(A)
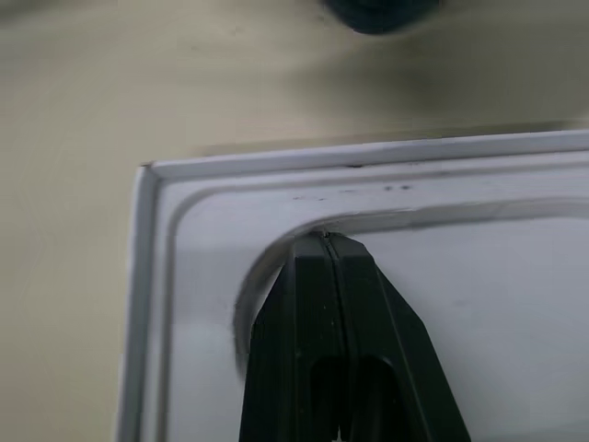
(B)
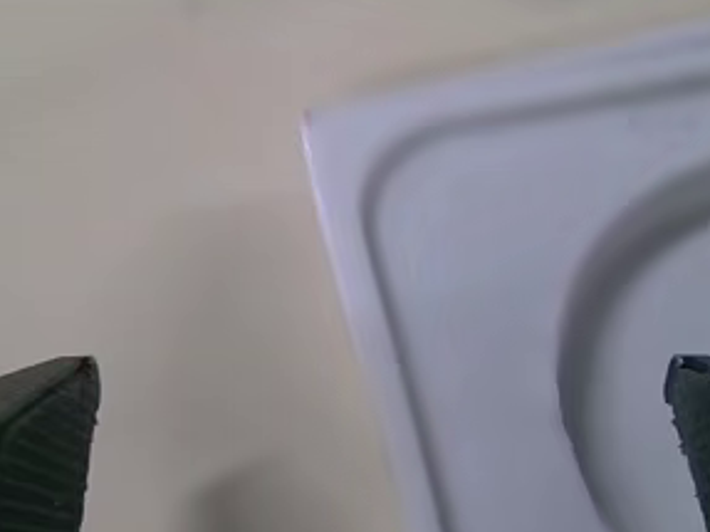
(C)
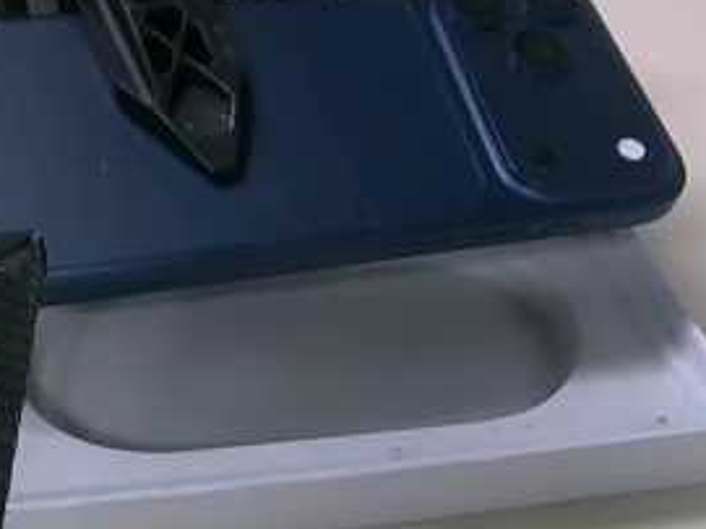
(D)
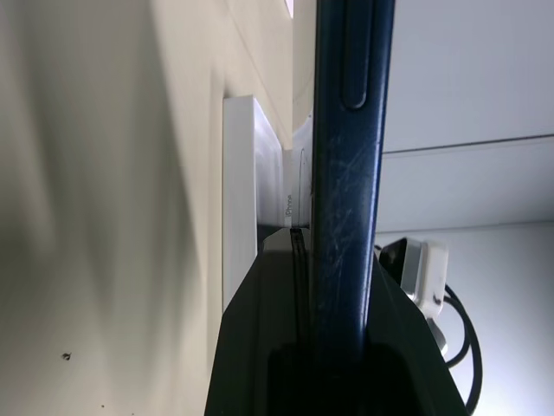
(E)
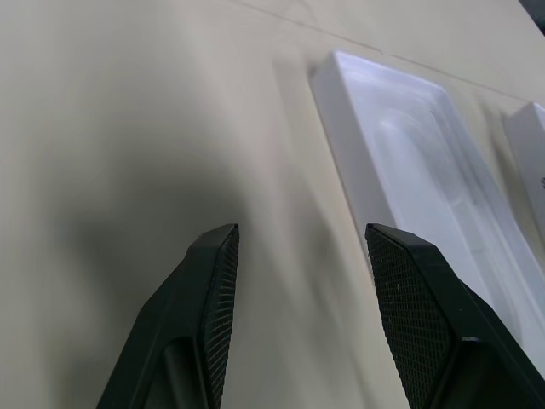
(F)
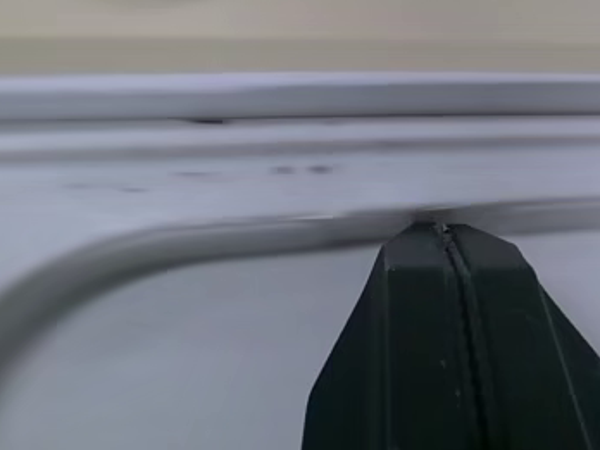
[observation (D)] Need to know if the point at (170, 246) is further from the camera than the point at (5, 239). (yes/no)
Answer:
yes
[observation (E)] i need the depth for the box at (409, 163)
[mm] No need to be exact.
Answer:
195
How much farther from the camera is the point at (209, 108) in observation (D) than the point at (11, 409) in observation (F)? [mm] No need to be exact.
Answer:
149
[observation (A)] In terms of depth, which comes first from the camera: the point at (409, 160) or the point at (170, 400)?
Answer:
point at (170, 400)
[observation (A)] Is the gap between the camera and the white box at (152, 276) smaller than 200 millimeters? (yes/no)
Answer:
yes
